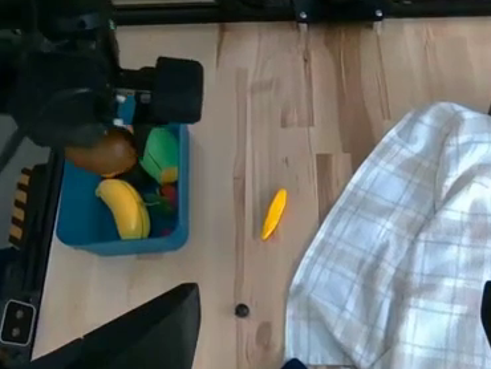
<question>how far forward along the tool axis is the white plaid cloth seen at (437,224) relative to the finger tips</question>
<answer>Roughly 36.3 cm.</answer>
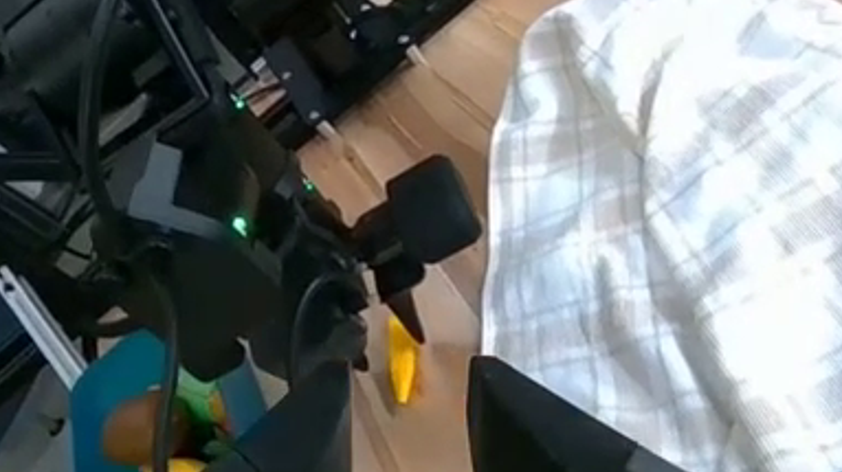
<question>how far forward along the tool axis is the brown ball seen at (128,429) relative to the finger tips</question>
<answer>Roughly 31.0 cm.</answer>
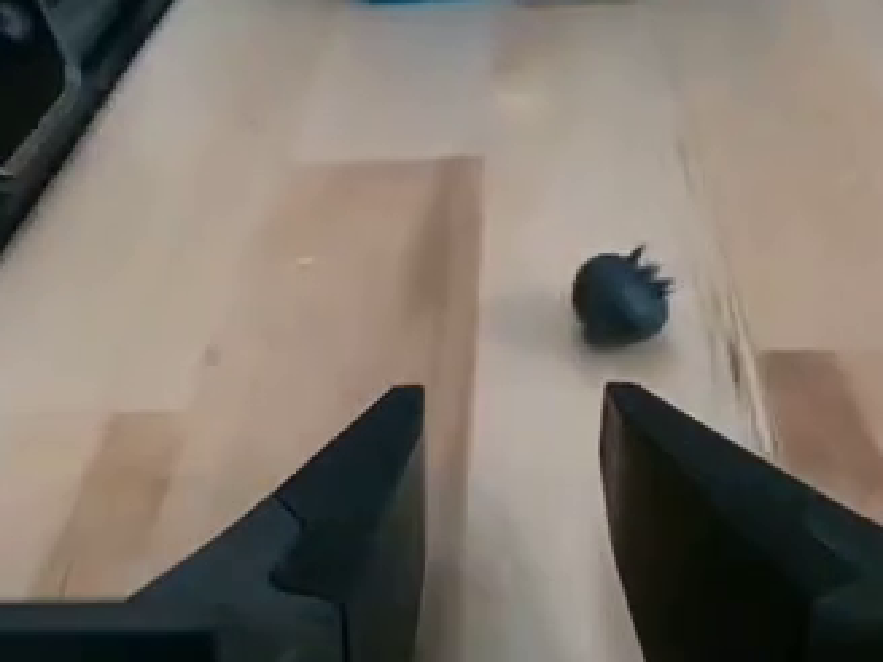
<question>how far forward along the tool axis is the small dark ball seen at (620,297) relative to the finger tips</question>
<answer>Roughly 3.0 cm.</answer>
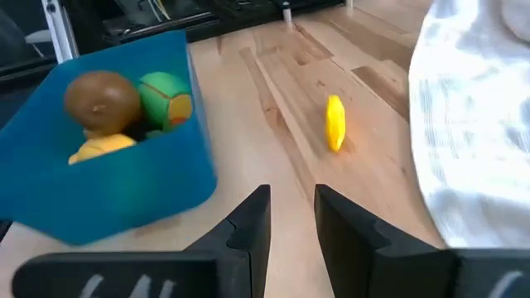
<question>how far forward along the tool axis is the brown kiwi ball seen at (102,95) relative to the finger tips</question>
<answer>Roughly 10.2 cm.</answer>
